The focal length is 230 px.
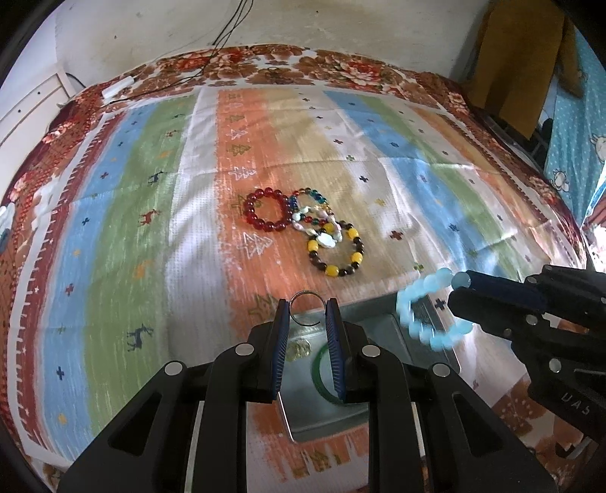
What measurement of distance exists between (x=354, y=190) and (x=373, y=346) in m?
0.301

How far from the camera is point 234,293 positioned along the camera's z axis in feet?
0.748

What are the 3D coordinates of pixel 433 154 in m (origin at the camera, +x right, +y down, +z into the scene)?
(0.315, -0.237, 0.483)

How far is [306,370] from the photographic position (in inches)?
7.72

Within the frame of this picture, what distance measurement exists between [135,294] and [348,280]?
242mm

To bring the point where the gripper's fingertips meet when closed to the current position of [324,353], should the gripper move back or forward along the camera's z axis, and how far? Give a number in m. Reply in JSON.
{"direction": "forward", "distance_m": 0.077}

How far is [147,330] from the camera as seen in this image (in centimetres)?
18.3

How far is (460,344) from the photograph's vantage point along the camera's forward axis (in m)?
0.213

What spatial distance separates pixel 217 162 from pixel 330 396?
0.361 m

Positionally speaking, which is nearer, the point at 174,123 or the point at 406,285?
the point at 406,285

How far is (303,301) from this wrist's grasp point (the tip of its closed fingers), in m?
0.108

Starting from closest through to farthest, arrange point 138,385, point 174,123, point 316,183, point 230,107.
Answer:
point 138,385, point 316,183, point 174,123, point 230,107

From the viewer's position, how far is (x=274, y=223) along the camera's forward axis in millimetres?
289

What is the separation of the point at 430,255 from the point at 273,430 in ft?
0.929

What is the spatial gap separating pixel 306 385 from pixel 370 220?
8.97 inches

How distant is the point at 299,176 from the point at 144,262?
9.96 inches

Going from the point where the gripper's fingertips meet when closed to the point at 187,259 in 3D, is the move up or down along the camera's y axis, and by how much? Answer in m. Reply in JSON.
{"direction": "up", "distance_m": 0.025}

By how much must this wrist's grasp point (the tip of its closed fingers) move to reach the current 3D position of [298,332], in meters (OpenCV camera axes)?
(-0.008, 0.044, 0.084)

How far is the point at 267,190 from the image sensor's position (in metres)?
0.317

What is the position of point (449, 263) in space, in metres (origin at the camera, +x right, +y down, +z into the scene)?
(0.205, 0.019, 0.292)

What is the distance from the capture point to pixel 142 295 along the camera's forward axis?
0.665 feet

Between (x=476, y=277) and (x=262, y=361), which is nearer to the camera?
(x=262, y=361)

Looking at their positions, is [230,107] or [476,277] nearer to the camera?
[476,277]

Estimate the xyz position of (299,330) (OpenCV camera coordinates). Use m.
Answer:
(-0.007, 0.077, 0.215)

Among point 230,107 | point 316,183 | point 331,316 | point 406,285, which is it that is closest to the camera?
point 331,316

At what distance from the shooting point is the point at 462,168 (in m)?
0.483

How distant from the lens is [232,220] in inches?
11.16
